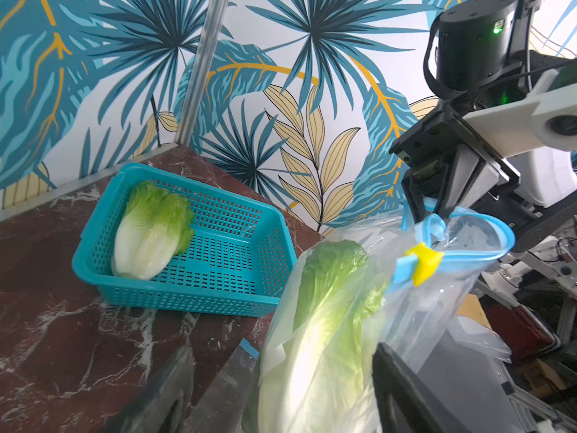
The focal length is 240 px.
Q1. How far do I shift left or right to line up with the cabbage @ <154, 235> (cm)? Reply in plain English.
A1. The lateral move that lines the hand up with the cabbage @ <154, 235> is 21 cm left.

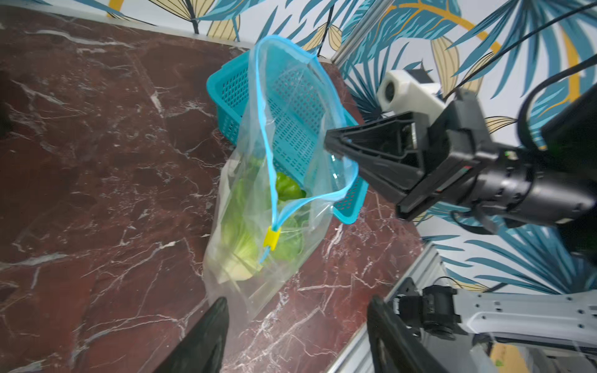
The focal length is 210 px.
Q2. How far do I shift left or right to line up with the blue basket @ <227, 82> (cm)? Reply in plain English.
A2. The lateral move that lines the hand up with the blue basket is 13 cm left.

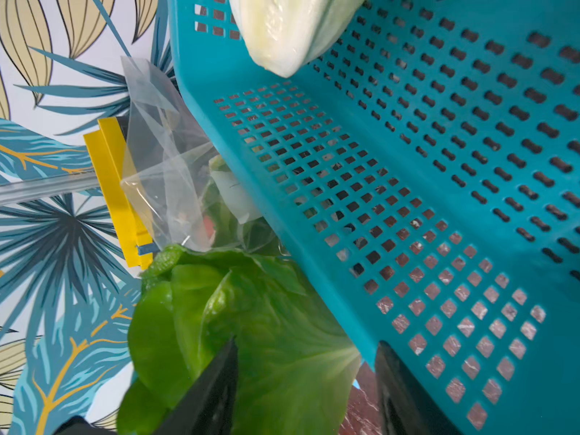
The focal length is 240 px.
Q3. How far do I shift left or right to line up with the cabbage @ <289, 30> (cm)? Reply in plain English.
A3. The lateral move that lines the hand up with the cabbage @ <289, 30> is 1 cm left.

